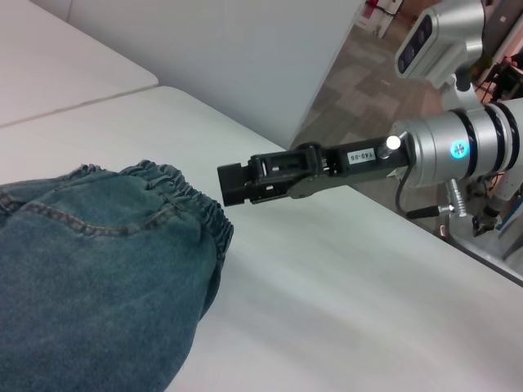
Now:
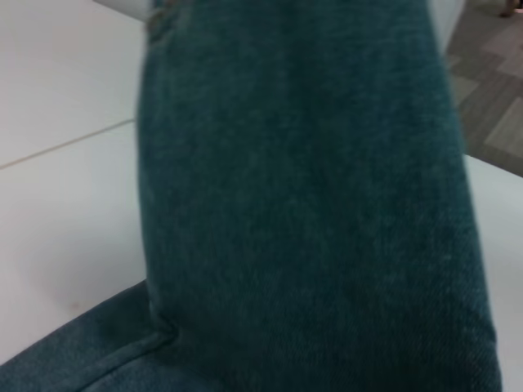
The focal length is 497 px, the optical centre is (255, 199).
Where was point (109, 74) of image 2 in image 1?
[41, 65]
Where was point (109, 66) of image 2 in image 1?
[40, 57]
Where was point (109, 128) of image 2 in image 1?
[55, 117]
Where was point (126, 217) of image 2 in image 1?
hidden
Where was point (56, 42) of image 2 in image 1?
out of view
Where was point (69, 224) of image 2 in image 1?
hidden
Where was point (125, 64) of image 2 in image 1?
[53, 57]
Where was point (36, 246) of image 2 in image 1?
hidden
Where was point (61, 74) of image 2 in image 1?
out of view
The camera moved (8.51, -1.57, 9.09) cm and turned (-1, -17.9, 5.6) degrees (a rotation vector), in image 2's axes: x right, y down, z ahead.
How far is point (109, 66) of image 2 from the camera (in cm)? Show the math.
Same point in image 1: (40, 57)
Lens distortion: small
With the camera's turn undone = (40, 57) rotated by (1, 17.9, -5.6) degrees = (195, 72)
Disparity in x = 195 − 109 = 86 px
Pixels from centre = 195 − 255 = -60 px
Depth = (focal length × move right − pixels from centre × move ahead) / disparity = (497 × 8.51 − (-60) × 9.09) / 86 = (4229.47 − (-545.4)) / 86 = 4774.87 / 86 = 55.5 cm
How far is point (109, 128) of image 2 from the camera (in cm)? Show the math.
Same point in image 1: (55, 117)
Lens distortion: small
With the camera's turn undone = (55, 117) rotated by (1, 17.9, -5.6) degrees = (213, 126)
Disparity in x = 213 − 109 = 104 px
Pixels from centre = 213 − 255 = -42 px
Depth = (focal length × move right − pixels from centre × move ahead) / disparity = (497 × 8.51 − (-42) × 9.09) / 104 = (4229.47 − (-381.78)) / 104 = 4611.25 / 104 = 44.3 cm
